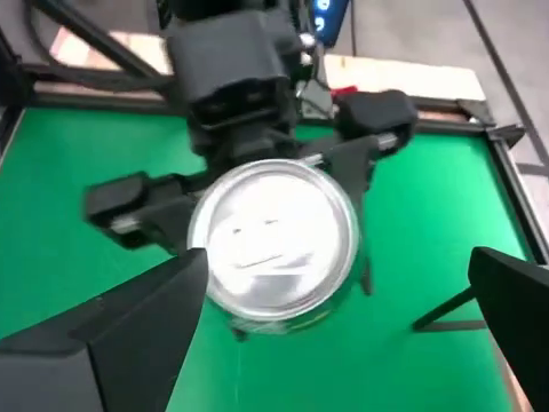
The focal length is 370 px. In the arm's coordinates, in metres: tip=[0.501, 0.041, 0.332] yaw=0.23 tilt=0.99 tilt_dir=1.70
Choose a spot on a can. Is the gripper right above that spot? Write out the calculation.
Can: pixel (275, 228)
Spot straight below the gripper: (337, 285)
Error right in the picture ≈ -0.022 m
Error up in the picture ≈ 0.017 m
Picture right, in the arm's axes = (cos(yaw), sin(yaw)) = (cos(0.23), sin(0.23)) = (0.974, 0.228)
Picture up, in the arm's axes = (-sin(yaw), cos(yaw)) = (-0.228, 0.974)
Move = error right × picture right + error up × picture up = -0.022 × (0.974, 0.228) + 0.017 × (-0.228, 0.974) = (-0.025, 0.012) m
New position = tip + move = (0.501, 0.041) + (-0.025, 0.012) = (0.476, 0.053) m
Distance to move = √((-0.025)² + 0.012²) = 0.028 m
Lined up (within 0.02 m)? 0.028 ≥ 0.02, so no
